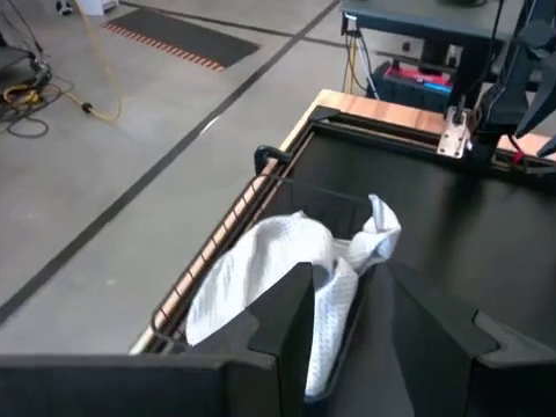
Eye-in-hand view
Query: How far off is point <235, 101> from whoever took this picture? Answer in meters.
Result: 2.59m.
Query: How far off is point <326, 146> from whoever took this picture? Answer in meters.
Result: 0.83m.
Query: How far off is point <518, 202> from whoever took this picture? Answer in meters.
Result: 0.68m.
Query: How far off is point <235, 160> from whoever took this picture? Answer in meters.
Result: 2.16m.
